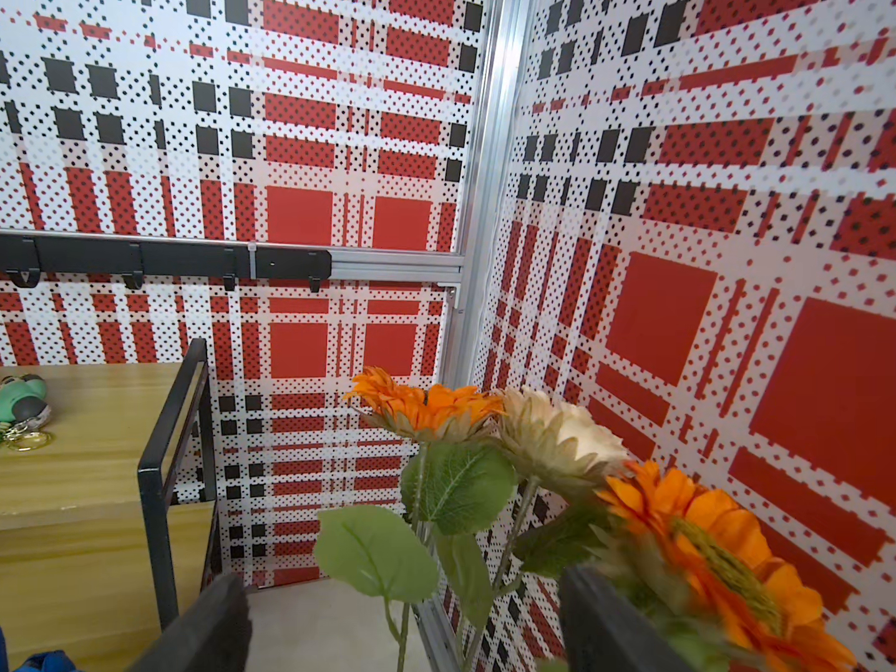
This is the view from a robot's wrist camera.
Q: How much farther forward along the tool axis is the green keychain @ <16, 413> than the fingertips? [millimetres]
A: 191 mm
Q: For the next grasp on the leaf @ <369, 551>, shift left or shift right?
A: Left
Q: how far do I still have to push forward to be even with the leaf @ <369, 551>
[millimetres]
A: 115 mm
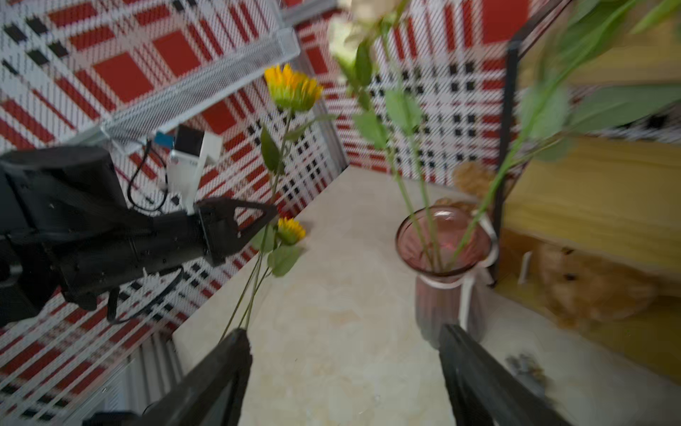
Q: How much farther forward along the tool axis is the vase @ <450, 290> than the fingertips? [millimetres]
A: 157 mm
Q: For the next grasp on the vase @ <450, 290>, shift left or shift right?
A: Right
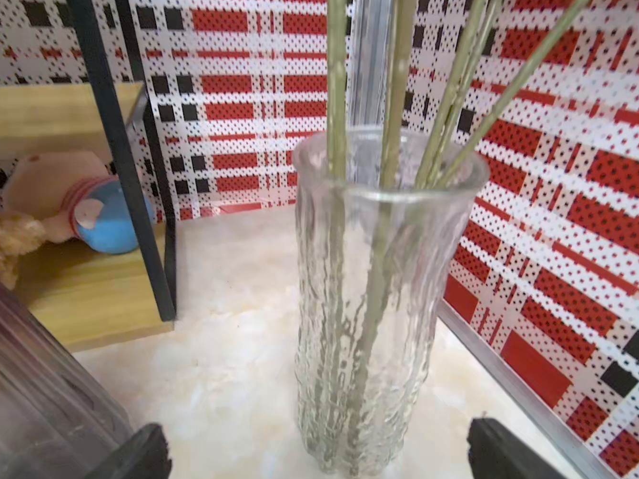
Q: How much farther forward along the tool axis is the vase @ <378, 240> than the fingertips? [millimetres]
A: 43 mm
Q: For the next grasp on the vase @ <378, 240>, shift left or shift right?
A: Right
